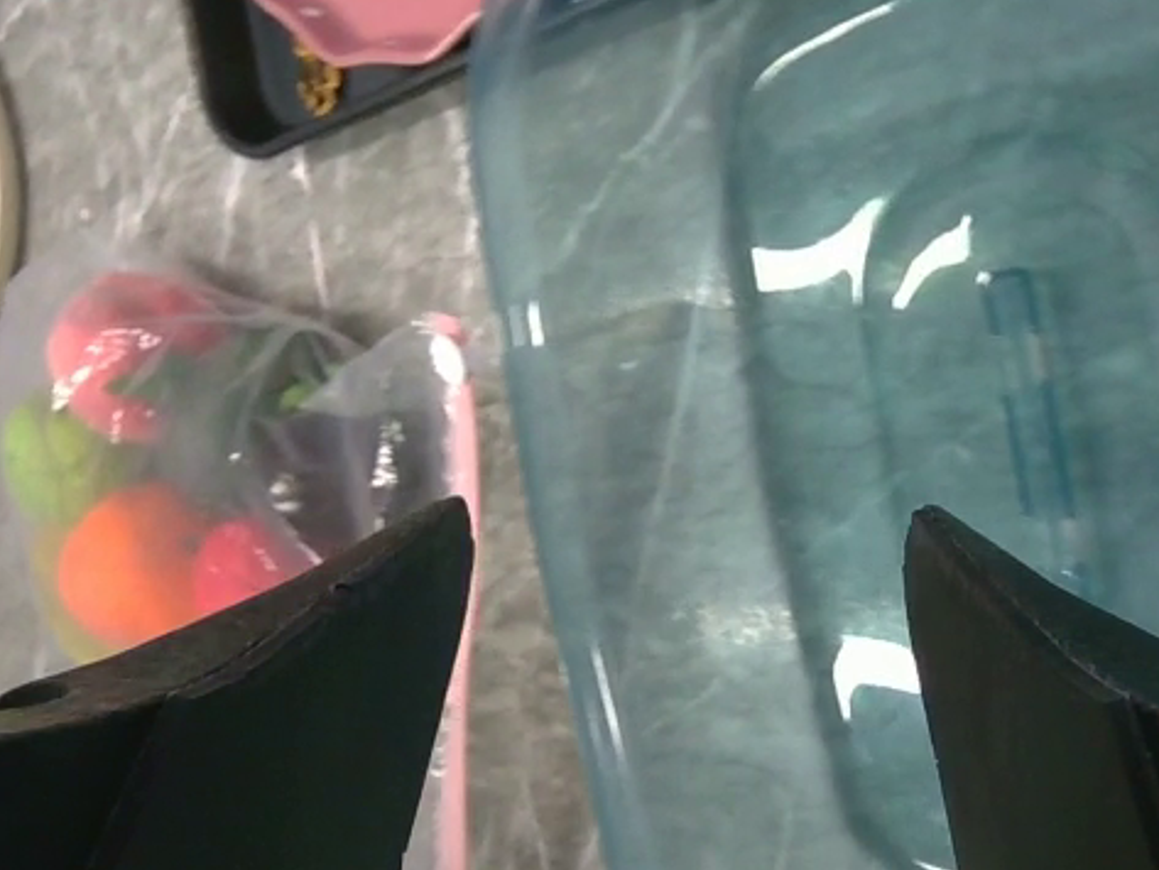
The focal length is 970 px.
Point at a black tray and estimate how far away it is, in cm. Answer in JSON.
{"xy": [246, 64], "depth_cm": 42.0}
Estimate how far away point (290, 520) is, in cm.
37.0
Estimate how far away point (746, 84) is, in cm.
31.1
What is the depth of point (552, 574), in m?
0.27
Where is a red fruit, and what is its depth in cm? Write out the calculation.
Position in the image: (121, 329)
Edge pixels: (80, 417), (172, 281)
Apparent span = sqrt((172 - 80)^2 + (417 - 281)^2) = 164 px
Real span ≈ 7.1 cm
Depth = focal length * real span / apparent span = 970 * 7.1 / 164 = 42.0 cm
